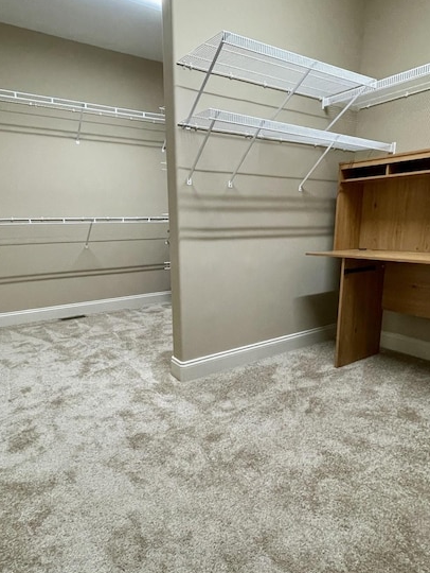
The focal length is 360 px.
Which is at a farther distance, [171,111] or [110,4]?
[110,4]

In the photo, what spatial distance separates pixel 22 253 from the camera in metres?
3.16

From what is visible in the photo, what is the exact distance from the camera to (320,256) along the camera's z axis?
241 centimetres

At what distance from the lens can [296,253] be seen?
2.49m

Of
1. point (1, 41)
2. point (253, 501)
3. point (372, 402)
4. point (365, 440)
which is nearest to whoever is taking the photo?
point (253, 501)

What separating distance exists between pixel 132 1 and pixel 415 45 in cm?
190

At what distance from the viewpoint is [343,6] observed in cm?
251

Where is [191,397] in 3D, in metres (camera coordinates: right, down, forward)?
(-0.13, 0.60, 1.89)

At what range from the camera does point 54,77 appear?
3.14 metres

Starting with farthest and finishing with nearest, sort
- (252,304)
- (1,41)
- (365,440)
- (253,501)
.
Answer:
(1,41), (252,304), (365,440), (253,501)

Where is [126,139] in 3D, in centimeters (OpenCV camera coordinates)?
(-88, -143, 359)

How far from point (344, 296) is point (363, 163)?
0.82 meters

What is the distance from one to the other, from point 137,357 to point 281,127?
5.45 ft

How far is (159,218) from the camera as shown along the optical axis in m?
3.68

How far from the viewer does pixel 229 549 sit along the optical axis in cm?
99

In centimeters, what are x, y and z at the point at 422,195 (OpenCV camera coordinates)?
(127, -55, 234)

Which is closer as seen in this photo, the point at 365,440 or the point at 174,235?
the point at 365,440

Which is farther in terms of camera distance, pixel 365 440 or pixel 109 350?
pixel 109 350

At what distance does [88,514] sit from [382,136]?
2.77m

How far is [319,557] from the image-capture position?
98cm

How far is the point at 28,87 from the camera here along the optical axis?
9.93 feet

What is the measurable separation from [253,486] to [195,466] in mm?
237

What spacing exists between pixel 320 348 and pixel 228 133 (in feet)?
5.13
